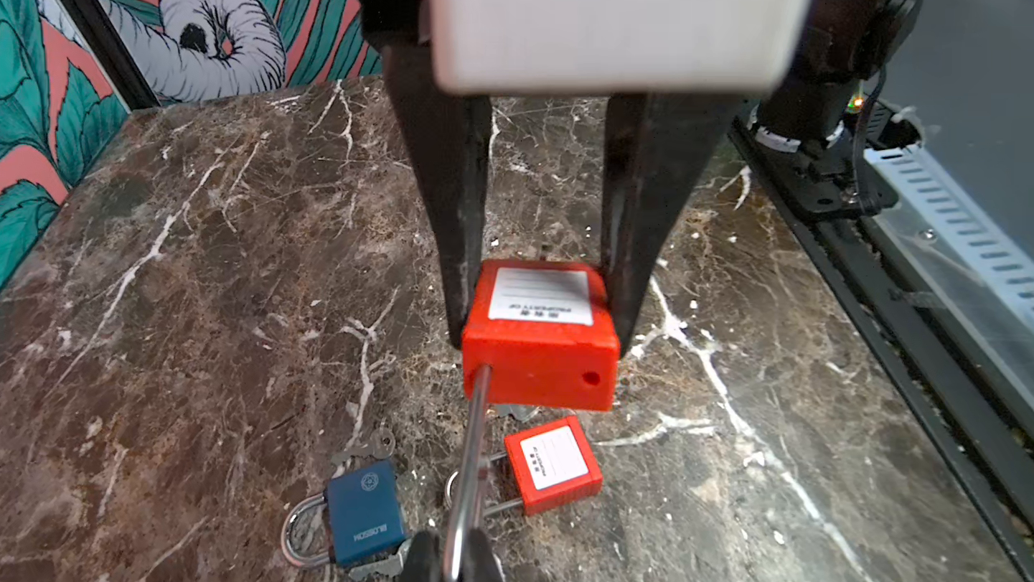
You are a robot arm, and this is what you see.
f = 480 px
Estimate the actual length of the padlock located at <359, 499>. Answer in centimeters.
7.6 centimeters
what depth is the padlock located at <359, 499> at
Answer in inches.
11.0 inches
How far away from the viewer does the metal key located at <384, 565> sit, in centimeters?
26.4 centimeters
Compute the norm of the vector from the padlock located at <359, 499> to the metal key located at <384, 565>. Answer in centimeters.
3.5 centimeters
